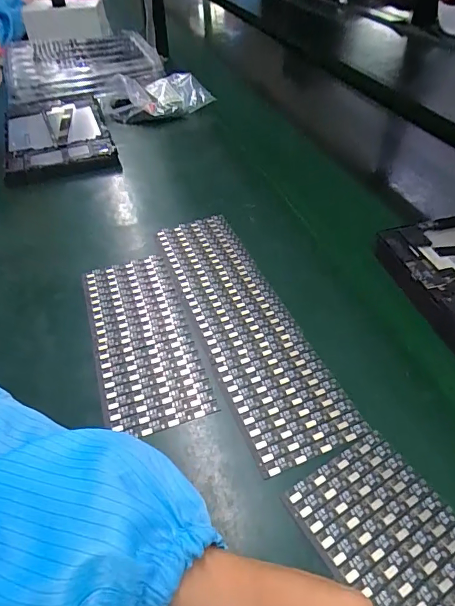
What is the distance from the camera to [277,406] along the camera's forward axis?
1.022ft

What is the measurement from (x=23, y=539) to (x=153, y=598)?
62mm

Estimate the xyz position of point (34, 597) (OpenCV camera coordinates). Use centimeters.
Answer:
(-7.6, 11.6, 16.5)

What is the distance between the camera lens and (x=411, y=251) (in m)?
0.40

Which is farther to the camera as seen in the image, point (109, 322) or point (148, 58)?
point (148, 58)

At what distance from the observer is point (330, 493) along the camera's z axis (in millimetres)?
268

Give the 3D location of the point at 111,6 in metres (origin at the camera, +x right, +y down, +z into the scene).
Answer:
(-0.289, -0.738, 1.042)

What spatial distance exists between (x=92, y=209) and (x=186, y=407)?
0.32 metres

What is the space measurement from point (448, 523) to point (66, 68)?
0.95m

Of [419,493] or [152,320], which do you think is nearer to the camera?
[419,493]

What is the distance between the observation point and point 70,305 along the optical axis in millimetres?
396

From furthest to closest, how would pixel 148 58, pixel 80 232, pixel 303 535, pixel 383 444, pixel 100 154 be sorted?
pixel 148 58
pixel 100 154
pixel 80 232
pixel 383 444
pixel 303 535

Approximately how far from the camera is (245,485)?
27.5 cm

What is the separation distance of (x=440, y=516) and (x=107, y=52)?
908 mm

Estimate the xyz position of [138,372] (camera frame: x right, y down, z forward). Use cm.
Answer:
(-7.1, 5.6, 33.9)

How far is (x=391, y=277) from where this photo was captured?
1.261 feet

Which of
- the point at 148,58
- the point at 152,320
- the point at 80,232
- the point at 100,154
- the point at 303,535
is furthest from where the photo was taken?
the point at 148,58

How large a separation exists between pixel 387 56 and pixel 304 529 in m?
1.38

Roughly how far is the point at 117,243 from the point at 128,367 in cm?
18.0

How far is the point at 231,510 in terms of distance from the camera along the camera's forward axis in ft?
0.87

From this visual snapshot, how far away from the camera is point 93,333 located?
1.211 ft

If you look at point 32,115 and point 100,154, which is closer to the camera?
point 100,154

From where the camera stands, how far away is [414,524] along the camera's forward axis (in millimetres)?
254
